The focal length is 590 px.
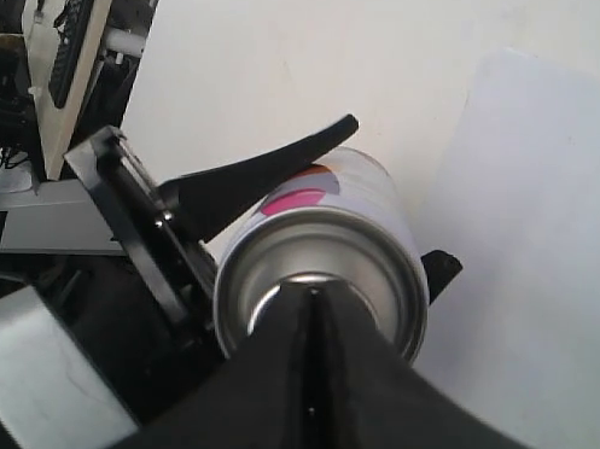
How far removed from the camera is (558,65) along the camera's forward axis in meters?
0.279

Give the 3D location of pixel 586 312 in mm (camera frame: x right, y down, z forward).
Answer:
(120, 37, 254)

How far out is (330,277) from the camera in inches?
5.29

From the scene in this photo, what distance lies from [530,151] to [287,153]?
147 millimetres

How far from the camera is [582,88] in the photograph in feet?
0.875

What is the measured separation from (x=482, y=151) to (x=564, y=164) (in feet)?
0.157

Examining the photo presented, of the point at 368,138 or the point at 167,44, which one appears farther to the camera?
the point at 167,44

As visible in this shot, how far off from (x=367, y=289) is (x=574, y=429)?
168mm

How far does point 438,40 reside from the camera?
347 mm

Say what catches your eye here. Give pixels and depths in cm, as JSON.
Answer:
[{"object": "spray can", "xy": [337, 232], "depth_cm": 13.8}]

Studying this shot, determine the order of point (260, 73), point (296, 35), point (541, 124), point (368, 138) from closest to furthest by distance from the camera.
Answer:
point (541, 124) → point (368, 138) → point (296, 35) → point (260, 73)

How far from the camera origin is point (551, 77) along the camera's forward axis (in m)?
0.281

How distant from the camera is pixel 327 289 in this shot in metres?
0.113

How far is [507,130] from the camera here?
0.298m

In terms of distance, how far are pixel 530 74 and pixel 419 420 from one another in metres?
0.261

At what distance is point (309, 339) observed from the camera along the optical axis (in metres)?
0.098

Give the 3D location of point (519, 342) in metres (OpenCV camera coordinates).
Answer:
(0.101, 0.054, 0.278)

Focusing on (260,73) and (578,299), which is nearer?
(578,299)
